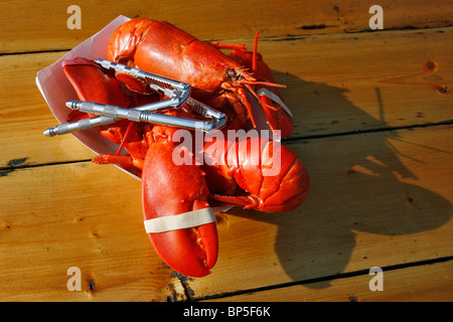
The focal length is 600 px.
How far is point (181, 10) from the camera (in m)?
0.687
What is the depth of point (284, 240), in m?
0.620
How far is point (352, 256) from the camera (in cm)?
62.6
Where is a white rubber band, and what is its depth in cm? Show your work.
Position in the image: (180, 220)
Opposite edges: (145, 227), (213, 214)
Size in pixels = √((213 - 145)² + (227 - 214)²) = 69 px
True size ≈ 6.2 cm
Depth = focal length · true size / size in pixels = 600 · 6.2 / 69 = 53.9 cm
